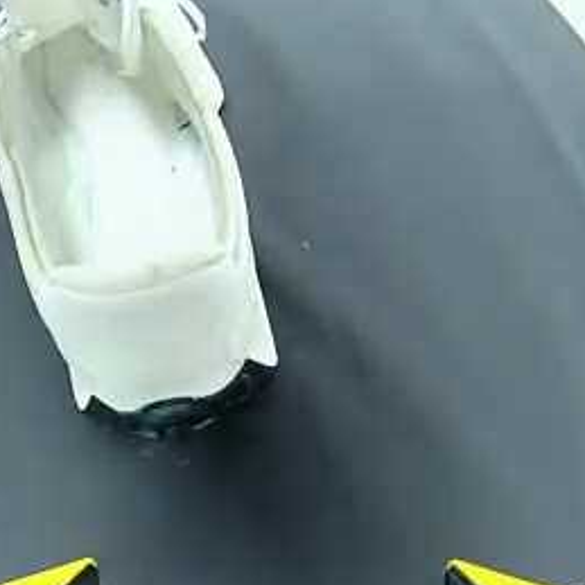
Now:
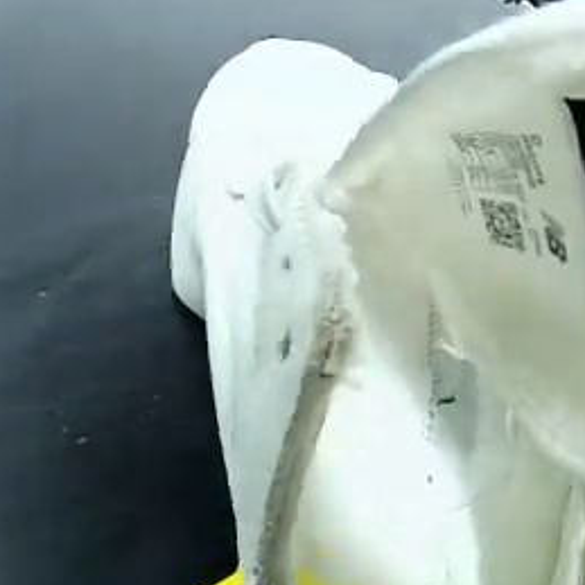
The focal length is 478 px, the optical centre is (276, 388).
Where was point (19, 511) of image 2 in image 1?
out of view
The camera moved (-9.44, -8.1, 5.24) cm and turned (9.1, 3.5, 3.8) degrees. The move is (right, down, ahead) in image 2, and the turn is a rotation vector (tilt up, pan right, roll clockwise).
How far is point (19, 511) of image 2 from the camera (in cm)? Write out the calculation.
Match in image 1: out of view, so can't triangulate
Depth ≈ 15.3 cm
